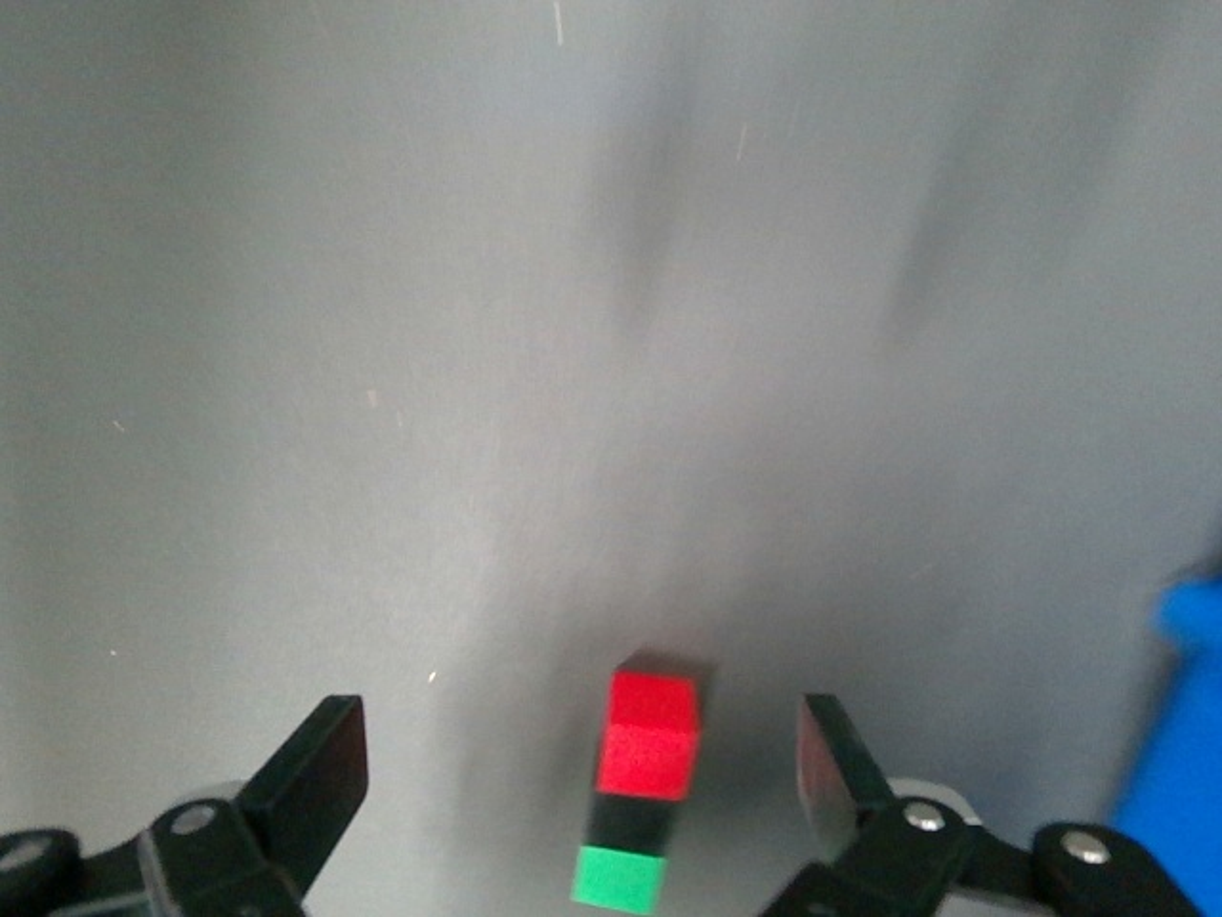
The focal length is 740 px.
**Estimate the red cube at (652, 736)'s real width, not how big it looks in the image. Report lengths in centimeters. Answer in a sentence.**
A grasp on the red cube at (652, 736) requires a jaw opening of about 3.5 cm.

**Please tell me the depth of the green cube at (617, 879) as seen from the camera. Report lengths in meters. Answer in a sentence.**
The green cube at (617, 879) lies at roughly 0.291 m from the camera.

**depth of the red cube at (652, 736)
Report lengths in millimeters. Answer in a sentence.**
In camera coordinates, the red cube at (652, 736) has a depth of 281 mm.

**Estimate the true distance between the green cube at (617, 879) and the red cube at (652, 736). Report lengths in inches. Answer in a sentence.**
As the crow flies, the green cube at (617, 879) to the red cube at (652, 736) is 2.5 in.

